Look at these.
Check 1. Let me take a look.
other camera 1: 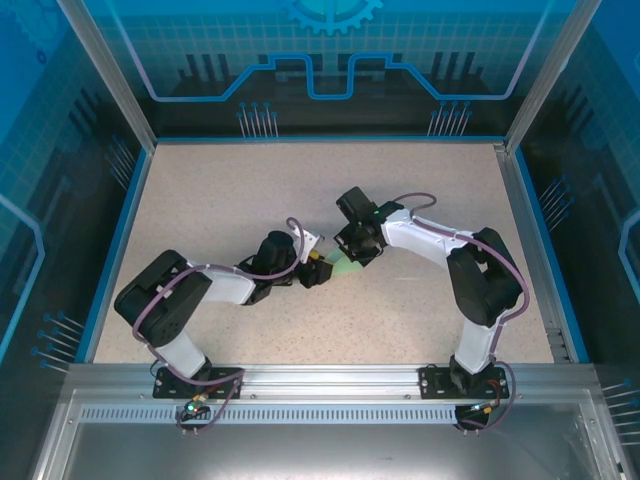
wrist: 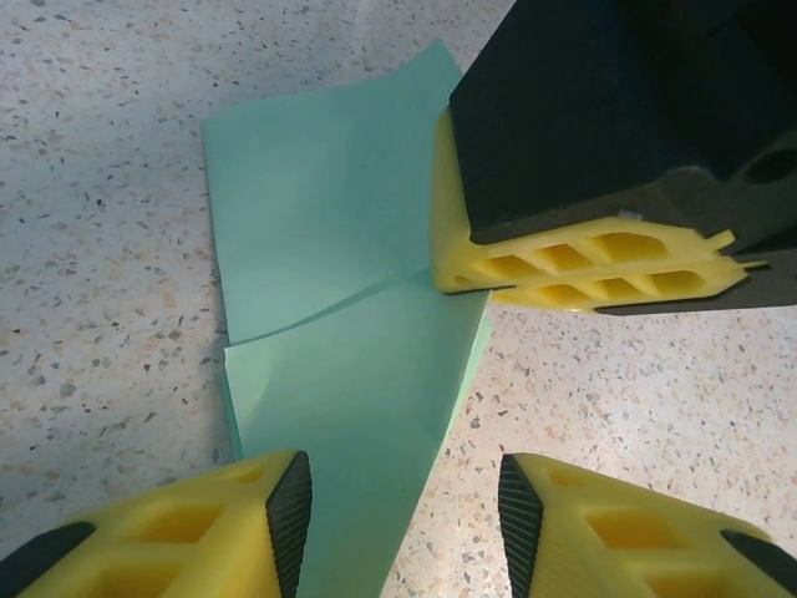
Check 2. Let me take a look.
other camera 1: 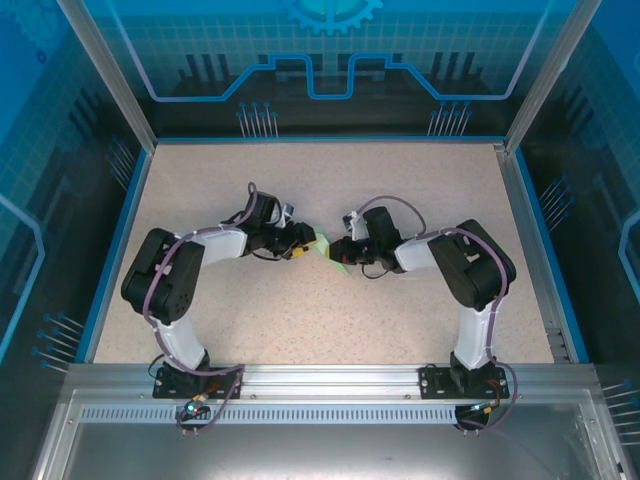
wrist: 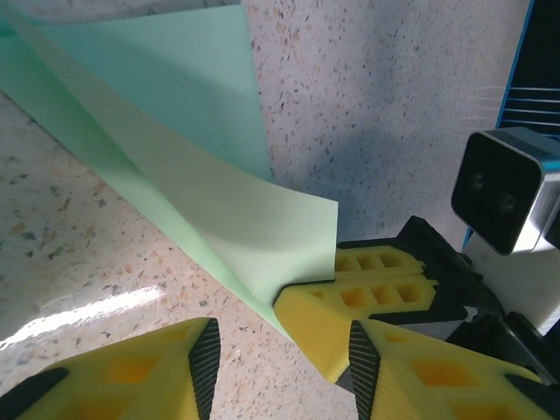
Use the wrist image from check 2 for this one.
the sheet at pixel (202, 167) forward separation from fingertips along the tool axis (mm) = 33
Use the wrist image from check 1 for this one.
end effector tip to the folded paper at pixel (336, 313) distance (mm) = 78
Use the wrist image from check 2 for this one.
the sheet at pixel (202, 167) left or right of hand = left
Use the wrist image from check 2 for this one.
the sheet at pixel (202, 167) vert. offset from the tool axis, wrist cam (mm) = up: 36
